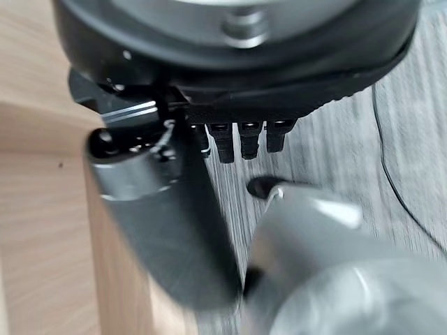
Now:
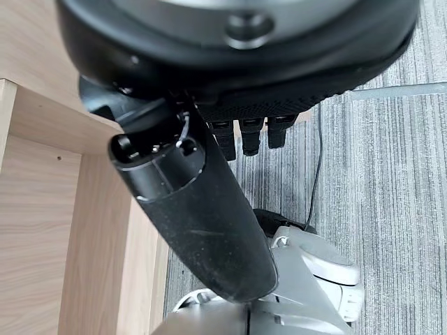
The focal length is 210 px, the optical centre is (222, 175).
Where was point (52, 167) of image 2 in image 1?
[55, 175]
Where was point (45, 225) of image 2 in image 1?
[63, 233]
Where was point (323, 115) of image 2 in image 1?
hidden
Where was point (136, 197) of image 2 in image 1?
on the gripper
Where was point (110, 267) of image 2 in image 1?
[135, 262]
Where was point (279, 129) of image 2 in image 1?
on the gripper
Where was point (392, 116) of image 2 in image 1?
hidden
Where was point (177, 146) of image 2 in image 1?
moved
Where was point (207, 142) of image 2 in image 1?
on the gripper
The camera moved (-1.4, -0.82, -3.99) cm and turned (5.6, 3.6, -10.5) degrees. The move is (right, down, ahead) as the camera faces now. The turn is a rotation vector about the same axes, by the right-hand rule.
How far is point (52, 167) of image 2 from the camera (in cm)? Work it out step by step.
In image 1: (55, 175)
Lens distortion: small
Without the rotation = (55, 175) rotated by (-5.6, -3.6, 10.5) degrees = (34, 163)
Shift in x = 34 - 52 = -18 px
Pixels from centre = 34 - 222 = -188 px
Depth = (focal length * move right - pixels from centre * move ahead) / shift = (210 * (-1.4) - (-188) * (-3.99)) / (-18) = (-294 - 750.12) / (-18) = -1044.12 / (-18) = 58.0 cm
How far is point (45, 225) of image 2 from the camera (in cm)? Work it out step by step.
In image 1: (63, 233)
Lens distortion: small
Without the rotation = (63, 233) rotated by (-5.6, -3.6, 10.5) degrees = (26, 225)
Shift in x = 26 - 45 = -19 px
Pixels from centre = 26 - 222 = -196 px
Depth = (focal length * move right - pixels from centre * move ahead) / shift = (210 * (-1.4) - (-196) * (-3.99)) / (-19) = (-294 - 782.04) / (-19) = -1076.04 / (-19) = 56.6 cm
